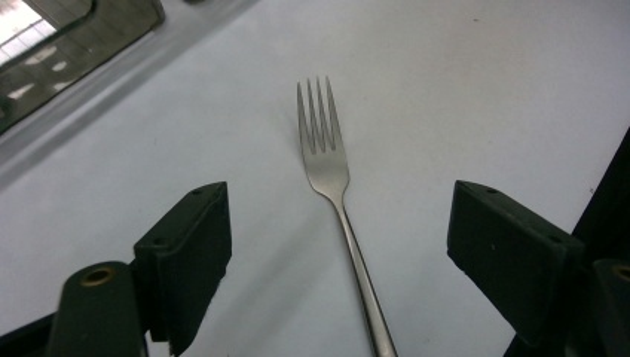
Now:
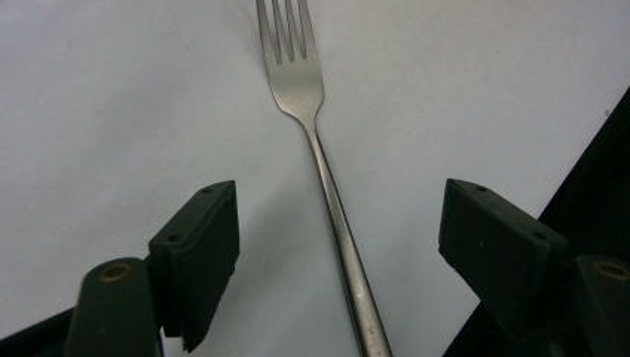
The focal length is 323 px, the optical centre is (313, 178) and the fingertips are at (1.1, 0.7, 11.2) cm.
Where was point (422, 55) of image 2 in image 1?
[428, 146]
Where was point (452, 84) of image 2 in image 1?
[454, 168]
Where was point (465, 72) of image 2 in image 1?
[464, 158]
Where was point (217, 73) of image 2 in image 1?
[264, 162]
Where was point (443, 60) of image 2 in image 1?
[445, 149]
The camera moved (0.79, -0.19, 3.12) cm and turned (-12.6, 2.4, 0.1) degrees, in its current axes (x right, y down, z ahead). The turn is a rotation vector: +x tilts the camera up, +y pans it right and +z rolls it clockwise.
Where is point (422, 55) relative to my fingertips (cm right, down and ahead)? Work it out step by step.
Same point in image 1: (428, 146)
Lens distortion: small
Without the rotation = (428, 146) rotated by (12.6, -2.4, -0.1) degrees = (418, 72)
Parallax in y = 72 - 55 = 17 px
Pixels from centre = 72 - 178 = -106 px
Depth = (focal length * move down - pixels from centre * move ahead) / parallax = (323 * (-0.19) - (-106) * 3.12) / 17 = (-61.37 - (-330.72)) / 17 = 269.35 / 17 = 15.8 cm
Right of the camera = (x - centre x) * depth / focal length = (422 - 313) * 15.8 / 323 = 5.3 cm
Down from the camera = (y - centre y) * depth / focal length = (55 - 178) * 15.8 / 323 = -6.0 cm
Offset = (right, down, depth) - fingertips = (5.3, -6.0, 15.8) - (1.1, 0.7, 11.2) = (4.2, -6.7, 4.6) cm
If I closed now, would that point be between the fingertips? no
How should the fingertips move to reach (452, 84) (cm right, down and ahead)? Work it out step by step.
Same point in image 1: (454, 168)
Lens distortion: small
Without the rotation = (454, 168) rotated by (12.6, -2.4, -0.1) degrees = (442, 96)
Parallax in y = 96 - 84 = 12 px
Pixels from centre = 96 - 178 = -82 px
Depth = (focal length * move down - pixels from centre * move ahead) / parallax = (323 * (-0.19) - (-82) * 3.12) / 12 = (-61.37 - (-255.84)) / 12 = 194.47 / 12 = 16.2 cm
Right of the camera = (x - centre x) * depth / focal length = (452 - 313) * 16.2 / 323 = 7.0 cm
Down from the camera = (y - centre y) * depth / focal length = (84 - 178) * 16.2 / 323 = -4.7 cm
Offset = (right, down, depth) - fingertips = (7.0, -4.7, 16.2) - (1.1, 0.7, 11.2) = (5.9, -5.4, 5.0) cm
If I closed now, would that point be between the fingertips? no
